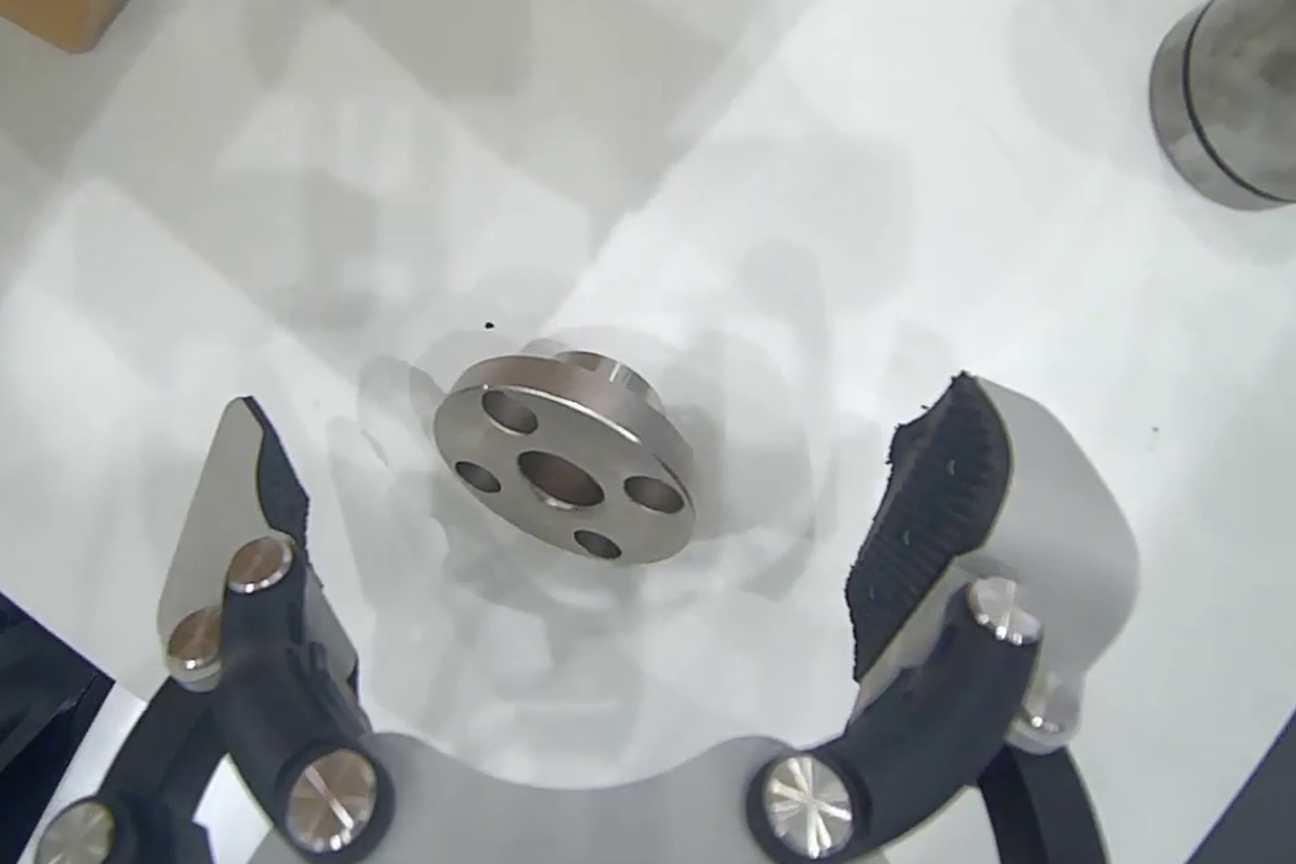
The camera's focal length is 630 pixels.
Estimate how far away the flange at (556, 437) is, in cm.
12.4
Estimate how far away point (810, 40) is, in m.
0.15
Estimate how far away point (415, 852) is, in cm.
5.5
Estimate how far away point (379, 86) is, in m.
0.15
